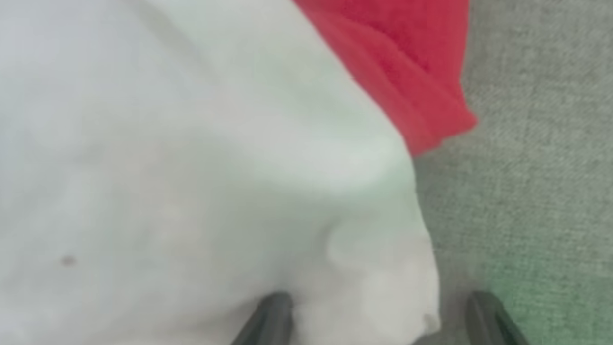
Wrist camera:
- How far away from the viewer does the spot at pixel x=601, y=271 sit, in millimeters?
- 105 millimeters.
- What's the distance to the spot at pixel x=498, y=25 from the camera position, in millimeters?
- 118 millimeters.
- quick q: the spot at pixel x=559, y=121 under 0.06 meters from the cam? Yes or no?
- No.
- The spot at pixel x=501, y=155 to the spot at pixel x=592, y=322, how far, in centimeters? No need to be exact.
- 5 centimeters.
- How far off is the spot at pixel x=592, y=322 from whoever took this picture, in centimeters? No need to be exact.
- 10 centimeters.
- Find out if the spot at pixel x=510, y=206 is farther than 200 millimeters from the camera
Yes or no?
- No.
